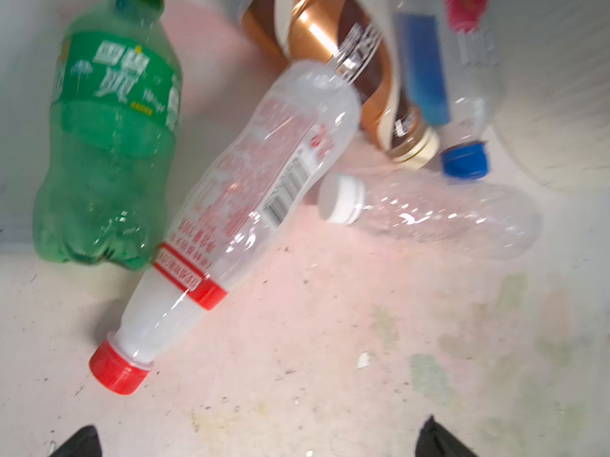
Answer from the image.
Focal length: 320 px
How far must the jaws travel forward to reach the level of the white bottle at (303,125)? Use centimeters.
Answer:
12.5 centimetres
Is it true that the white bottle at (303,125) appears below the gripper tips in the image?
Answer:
No
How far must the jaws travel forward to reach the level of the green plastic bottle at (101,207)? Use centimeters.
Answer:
8.3 centimetres
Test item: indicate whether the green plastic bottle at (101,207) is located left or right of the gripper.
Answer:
Left
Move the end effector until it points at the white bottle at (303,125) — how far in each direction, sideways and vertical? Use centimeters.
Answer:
Right by 2.7 centimetres, up by 6.6 centimetres
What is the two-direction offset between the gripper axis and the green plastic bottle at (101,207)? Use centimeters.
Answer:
Left by 7.1 centimetres, up by 3.7 centimetres
